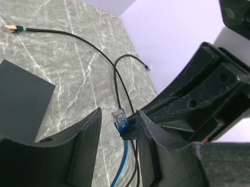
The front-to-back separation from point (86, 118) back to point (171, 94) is 41 mm.
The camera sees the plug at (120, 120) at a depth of 149 mm.
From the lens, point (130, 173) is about 416 mm away.
